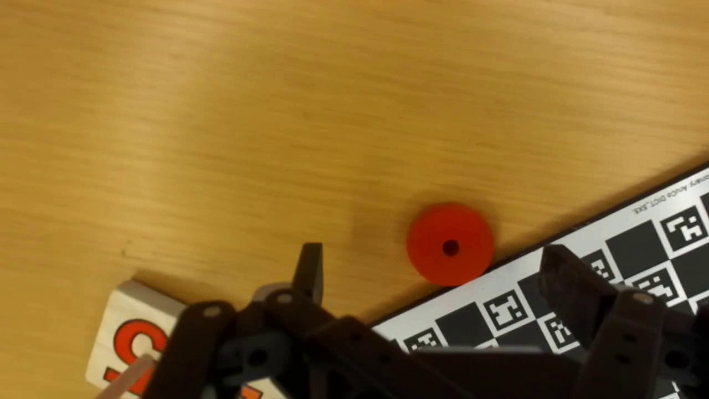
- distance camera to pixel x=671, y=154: 16.8 centimetres.
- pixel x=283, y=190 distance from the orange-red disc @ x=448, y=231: 7.3 centimetres.
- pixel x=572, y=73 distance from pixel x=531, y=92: 1.7 centimetres.
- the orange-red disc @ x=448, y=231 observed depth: 17.1 centimetres.
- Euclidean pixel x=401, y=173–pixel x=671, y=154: 11.1 centimetres.
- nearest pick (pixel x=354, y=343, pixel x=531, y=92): Pixel x=354, y=343.
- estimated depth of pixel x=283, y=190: 17.9 centimetres.
